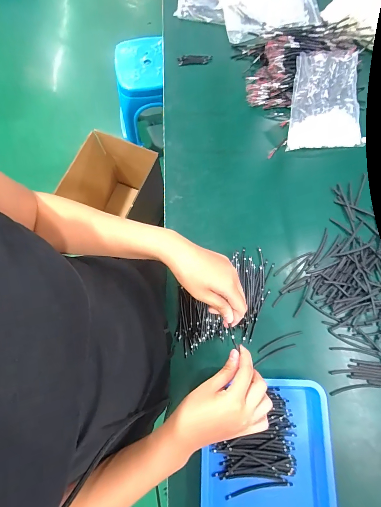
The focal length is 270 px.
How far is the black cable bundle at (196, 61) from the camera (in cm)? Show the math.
Opposite edges: (177, 61), (212, 59)
Real span ≈ 11.0 cm
Span in pixels = √((212 − 177)² + (61 − 59)²) = 35 px
Depth = focal length × real span / span in pixels = 270 × 11.0 / 35 = 84.9 cm
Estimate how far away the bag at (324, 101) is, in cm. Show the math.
Opposite edges: (324, 53), (324, 148)
Real span ≈ 26.3 cm
Span in pixels = 148 − 53 = 95 px
Depth = focal length × real span / span in pixels = 270 × 26.3 / 95 = 74.7 cm
